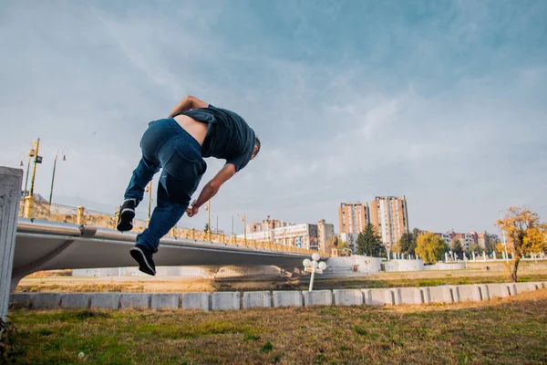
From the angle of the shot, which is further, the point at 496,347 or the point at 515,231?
the point at 515,231

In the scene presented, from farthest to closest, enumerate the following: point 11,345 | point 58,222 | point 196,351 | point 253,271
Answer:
point 253,271 > point 58,222 > point 196,351 > point 11,345

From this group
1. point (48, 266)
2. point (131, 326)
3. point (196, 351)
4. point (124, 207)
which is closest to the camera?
point (124, 207)

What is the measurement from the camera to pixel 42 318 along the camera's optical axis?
550 inches

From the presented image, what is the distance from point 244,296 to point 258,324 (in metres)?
6.79

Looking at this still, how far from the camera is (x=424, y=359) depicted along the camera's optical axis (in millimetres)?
7387

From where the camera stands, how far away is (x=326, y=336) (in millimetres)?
9703

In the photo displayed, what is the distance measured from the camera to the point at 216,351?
26.2ft

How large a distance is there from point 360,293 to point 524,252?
20.6 meters

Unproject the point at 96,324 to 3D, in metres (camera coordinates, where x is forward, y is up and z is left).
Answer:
(12.40, -4.72, 5.90)

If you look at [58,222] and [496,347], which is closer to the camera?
[496,347]

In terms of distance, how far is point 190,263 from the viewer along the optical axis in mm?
43344

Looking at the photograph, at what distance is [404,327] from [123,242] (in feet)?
67.5

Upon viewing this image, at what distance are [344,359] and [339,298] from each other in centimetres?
1250

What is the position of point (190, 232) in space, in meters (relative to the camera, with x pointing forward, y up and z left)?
(34.22, -4.56, 7.58)

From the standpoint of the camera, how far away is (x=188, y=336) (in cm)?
1023

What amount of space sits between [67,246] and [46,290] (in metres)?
27.2

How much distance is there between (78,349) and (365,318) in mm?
9627

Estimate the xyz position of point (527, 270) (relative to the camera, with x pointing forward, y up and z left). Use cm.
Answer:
(6056, -1430, -4126)

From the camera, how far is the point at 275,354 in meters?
7.72

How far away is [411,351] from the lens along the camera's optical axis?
8.07 m

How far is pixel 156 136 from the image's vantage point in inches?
104

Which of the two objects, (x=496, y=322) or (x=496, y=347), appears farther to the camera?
(x=496, y=322)
